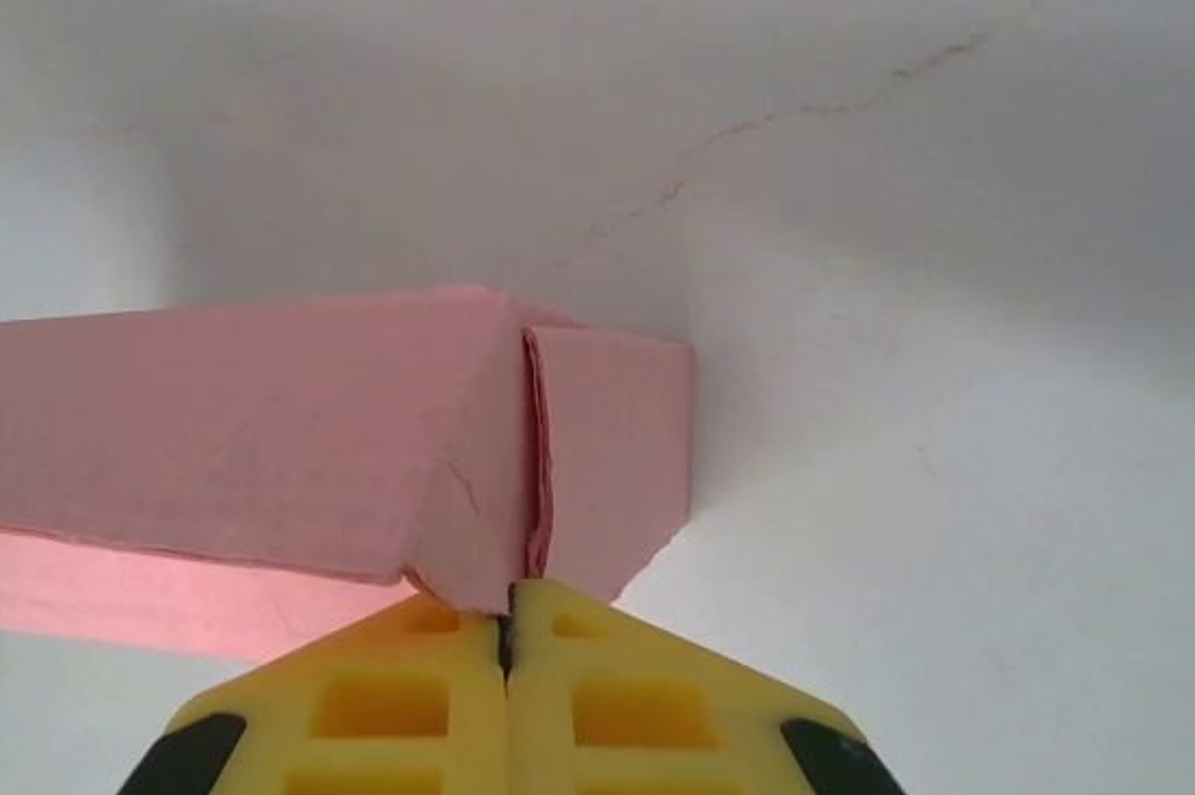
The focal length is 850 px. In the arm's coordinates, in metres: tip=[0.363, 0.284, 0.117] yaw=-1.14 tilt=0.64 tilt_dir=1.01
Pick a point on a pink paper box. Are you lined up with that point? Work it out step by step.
Pink paper box: pixel (232, 480)
Spot straight below the gripper: (606, 552)
Gap right in the image: about -0.023 m
Gap up in the image: about 0.017 m
Image right, in the arm's axes = (cos(yaw), sin(yaw)) = (cos(-1.14), sin(-1.14)) = (0.418, -0.909)
Image up, in the arm's axes = (-sin(yaw), cos(yaw)) = (0.909, 0.418)
Move = gap right * image right + gap up * image up = -0.023 * (0.418, -0.909) + 0.017 * (0.909, 0.418) = (0.006, 0.028) m
New position = tip + move = (0.363, 0.284) + (0.006, 0.028) = (0.369, 0.312) m
Length of the move = sqrt(0.006^2 + 0.028^2) = 0.029 m
Lined up (within 0.02 m)? 0.029 >= 0.02, so no
